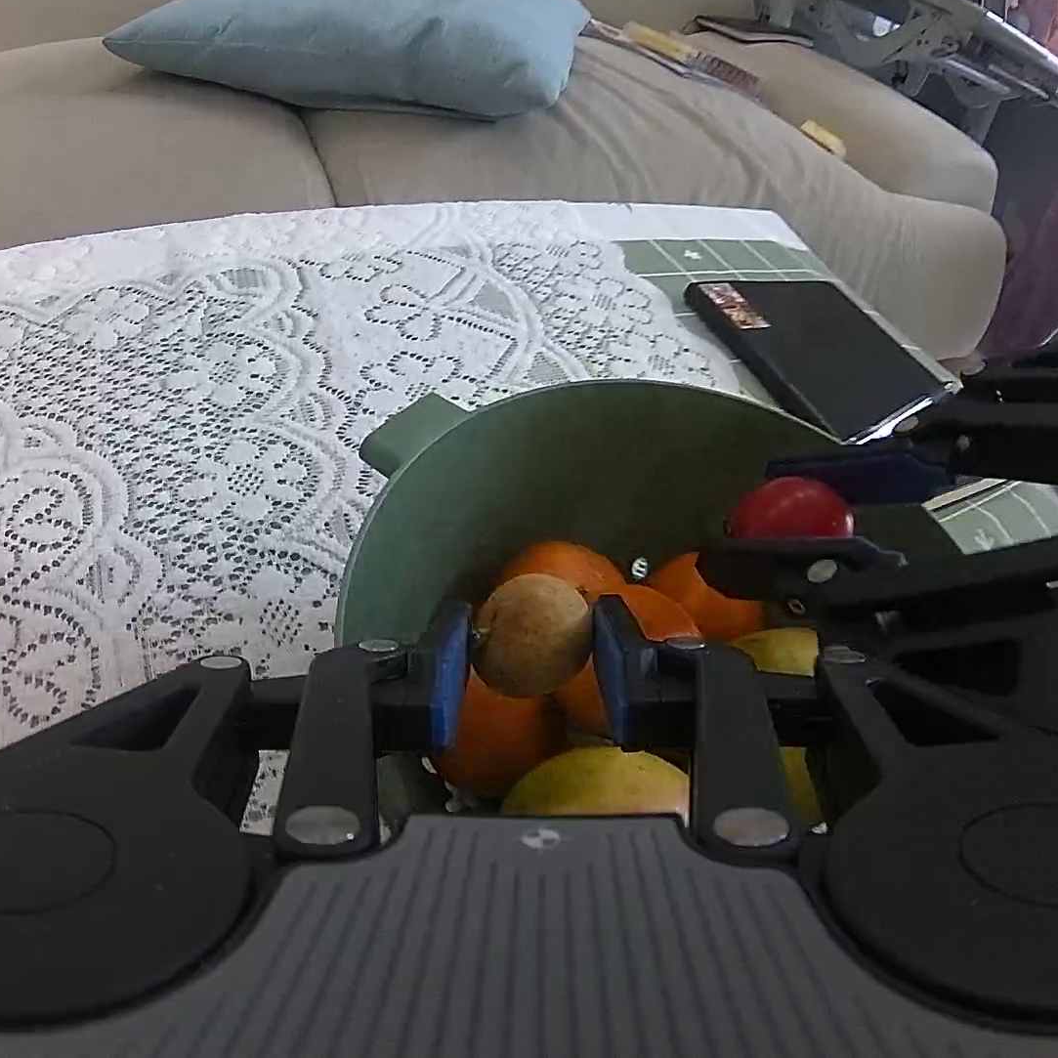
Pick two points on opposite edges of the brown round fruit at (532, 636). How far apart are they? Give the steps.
True size ≈ 2.5 cm
Endpoints: (532, 574), (532, 696)
Size in pixels = 696 − 574 = 122 px
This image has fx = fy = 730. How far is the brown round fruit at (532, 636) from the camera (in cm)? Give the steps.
Depth = focal length × true size ÷ size in pixels = 730 × 2.5 ÷ 122 = 15.0 cm
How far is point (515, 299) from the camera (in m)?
0.422
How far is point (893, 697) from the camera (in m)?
0.084
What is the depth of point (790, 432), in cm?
24.2
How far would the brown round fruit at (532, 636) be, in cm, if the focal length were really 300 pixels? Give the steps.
Depth = focal length × true size ÷ size in pixels = 300 × 2.5 ÷ 122 = 6.1 cm
